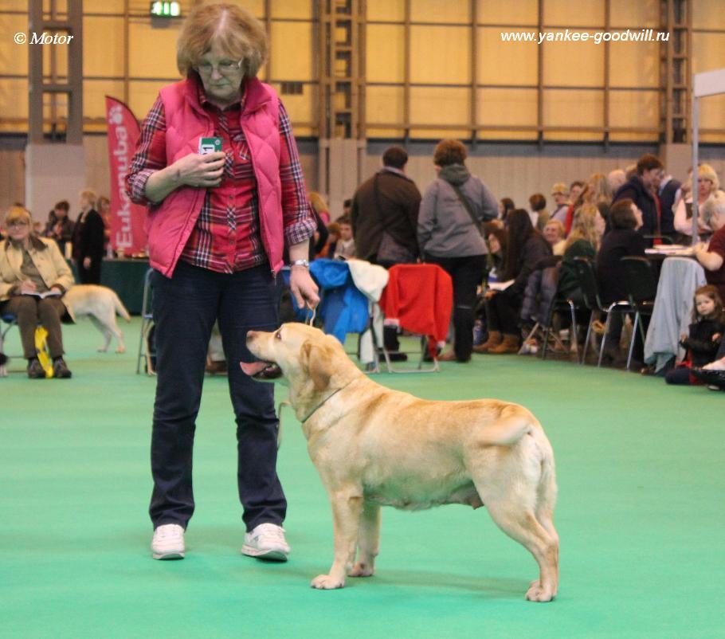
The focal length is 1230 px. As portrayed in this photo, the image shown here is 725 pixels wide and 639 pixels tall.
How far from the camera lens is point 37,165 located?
62.4 ft

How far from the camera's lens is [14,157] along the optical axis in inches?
890

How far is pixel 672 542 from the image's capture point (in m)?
3.82

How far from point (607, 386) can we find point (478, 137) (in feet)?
51.3

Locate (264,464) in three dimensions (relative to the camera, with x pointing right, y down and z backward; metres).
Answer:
(-0.29, 0.43, -3.68)

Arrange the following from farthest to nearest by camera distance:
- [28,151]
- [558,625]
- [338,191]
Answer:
1. [338,191]
2. [28,151]
3. [558,625]

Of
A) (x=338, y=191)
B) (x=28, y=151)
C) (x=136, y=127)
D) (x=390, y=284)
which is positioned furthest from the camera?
(x=338, y=191)

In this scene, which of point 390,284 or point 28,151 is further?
point 28,151

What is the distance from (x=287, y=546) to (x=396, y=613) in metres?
0.62

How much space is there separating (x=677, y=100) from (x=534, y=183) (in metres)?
3.14

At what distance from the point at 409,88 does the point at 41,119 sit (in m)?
7.39

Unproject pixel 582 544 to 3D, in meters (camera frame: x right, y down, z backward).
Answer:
(0.68, 0.69, -3.80)

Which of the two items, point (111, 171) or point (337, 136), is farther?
point (337, 136)

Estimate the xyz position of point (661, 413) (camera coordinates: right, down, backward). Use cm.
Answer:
(172, 54, -708)

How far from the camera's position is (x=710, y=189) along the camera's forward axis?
1005 centimetres

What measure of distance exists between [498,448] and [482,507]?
1.48 m

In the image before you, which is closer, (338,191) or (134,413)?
(134,413)

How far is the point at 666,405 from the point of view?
7.41 meters

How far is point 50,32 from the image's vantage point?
1977cm

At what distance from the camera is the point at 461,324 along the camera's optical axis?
33.0 feet

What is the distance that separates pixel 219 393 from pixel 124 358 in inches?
116

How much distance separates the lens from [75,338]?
1333 centimetres

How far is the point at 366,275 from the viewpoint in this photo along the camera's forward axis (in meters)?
9.02
